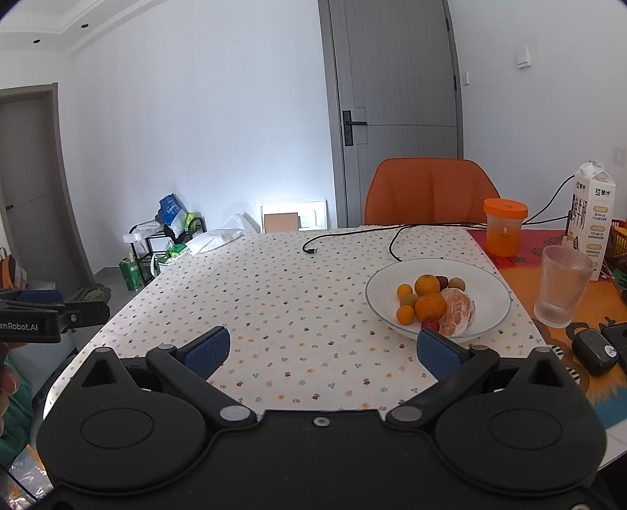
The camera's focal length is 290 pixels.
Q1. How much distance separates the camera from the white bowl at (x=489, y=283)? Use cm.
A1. About 39.5 cm

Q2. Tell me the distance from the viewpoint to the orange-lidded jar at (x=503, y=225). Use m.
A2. About 0.517 m

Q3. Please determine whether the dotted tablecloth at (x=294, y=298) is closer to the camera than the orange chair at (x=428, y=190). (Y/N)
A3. Y

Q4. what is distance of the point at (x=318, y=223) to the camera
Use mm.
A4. About 2029 mm

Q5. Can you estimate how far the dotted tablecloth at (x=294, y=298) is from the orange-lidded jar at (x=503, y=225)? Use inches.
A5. About 17.4 in

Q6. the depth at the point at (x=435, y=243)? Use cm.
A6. About 63.0 cm

